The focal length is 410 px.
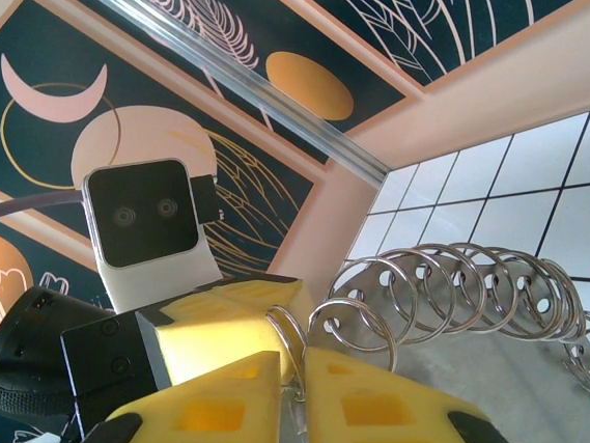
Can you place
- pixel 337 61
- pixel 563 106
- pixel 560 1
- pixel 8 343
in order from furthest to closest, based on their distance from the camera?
pixel 337 61
pixel 563 106
pixel 560 1
pixel 8 343

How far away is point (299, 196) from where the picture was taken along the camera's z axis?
82.7 cm

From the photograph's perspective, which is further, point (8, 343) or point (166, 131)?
point (166, 131)

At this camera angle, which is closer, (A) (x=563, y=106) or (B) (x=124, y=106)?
(A) (x=563, y=106)

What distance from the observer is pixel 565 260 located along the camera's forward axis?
378 mm

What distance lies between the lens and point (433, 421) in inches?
2.41

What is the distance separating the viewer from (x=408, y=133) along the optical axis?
712 millimetres

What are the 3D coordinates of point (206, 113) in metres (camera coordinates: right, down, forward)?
(-0.168, -0.206, 0.775)

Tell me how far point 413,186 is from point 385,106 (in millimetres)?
142

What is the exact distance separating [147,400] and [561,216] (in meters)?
0.446

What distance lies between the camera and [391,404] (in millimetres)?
70

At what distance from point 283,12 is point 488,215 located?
395 mm

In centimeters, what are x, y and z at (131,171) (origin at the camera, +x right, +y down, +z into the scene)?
(-6.8, -2.1, 16.8)

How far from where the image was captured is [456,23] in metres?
0.463

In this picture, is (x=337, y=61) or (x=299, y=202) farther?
(x=299, y=202)

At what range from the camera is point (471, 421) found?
0.061m

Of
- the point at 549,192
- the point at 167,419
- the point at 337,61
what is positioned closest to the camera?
the point at 167,419

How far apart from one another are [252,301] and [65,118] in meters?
0.714

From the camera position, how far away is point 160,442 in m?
0.057

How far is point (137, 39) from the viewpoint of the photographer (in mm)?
737

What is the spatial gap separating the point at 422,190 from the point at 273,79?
1.124 ft

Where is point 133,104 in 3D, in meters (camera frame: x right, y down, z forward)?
(-0.293, -0.213, 0.731)

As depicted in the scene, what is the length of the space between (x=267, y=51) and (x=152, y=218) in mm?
593
